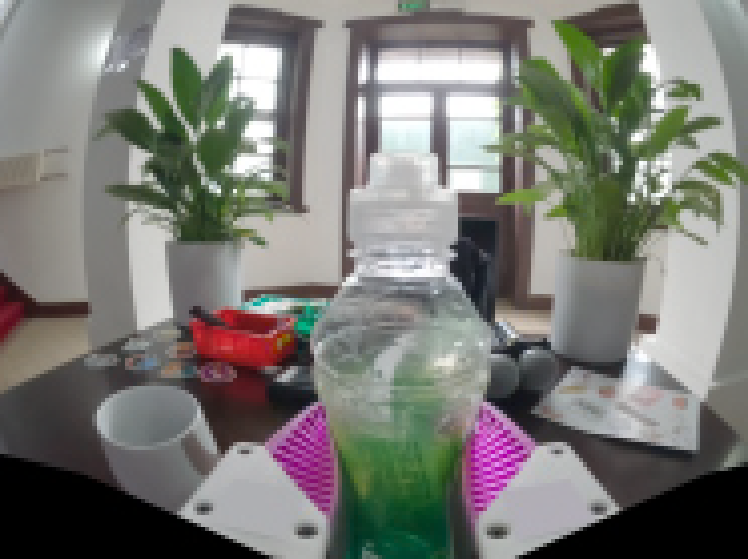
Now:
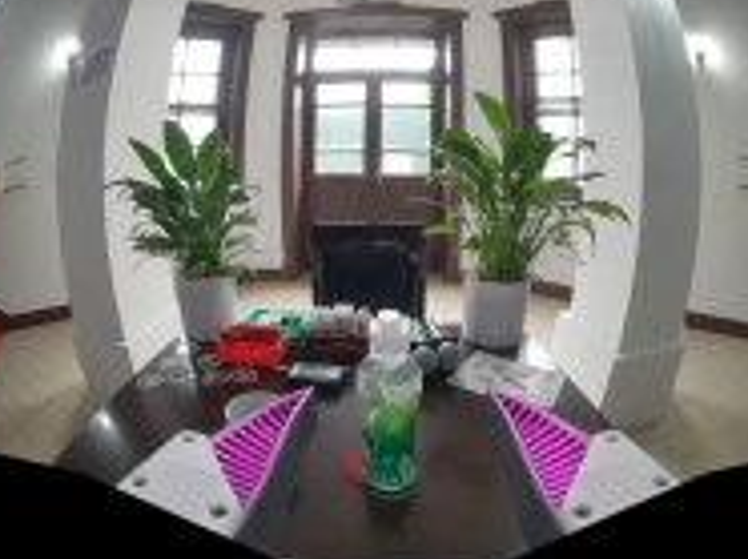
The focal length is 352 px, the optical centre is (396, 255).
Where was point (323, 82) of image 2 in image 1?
[387, 93]
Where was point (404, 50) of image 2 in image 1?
[469, 62]
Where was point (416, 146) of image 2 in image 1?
[485, 162]
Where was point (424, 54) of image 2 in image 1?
[490, 66]
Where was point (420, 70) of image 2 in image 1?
[486, 82]
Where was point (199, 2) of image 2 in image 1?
[254, 6]
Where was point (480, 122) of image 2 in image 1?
hidden
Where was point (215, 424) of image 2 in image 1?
hidden
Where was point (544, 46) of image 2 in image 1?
hidden
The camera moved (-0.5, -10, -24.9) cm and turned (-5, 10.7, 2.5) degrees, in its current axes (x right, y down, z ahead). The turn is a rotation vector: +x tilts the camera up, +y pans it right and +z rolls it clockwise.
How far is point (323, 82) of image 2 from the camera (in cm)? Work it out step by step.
In image 1: (387, 93)
Lens distortion: too large to triangulate
Estimated depth: about 347.8 cm
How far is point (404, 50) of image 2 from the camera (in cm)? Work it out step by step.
In image 1: (469, 62)
Lens distortion: too large to triangulate
Estimated depth: about 347.3 cm
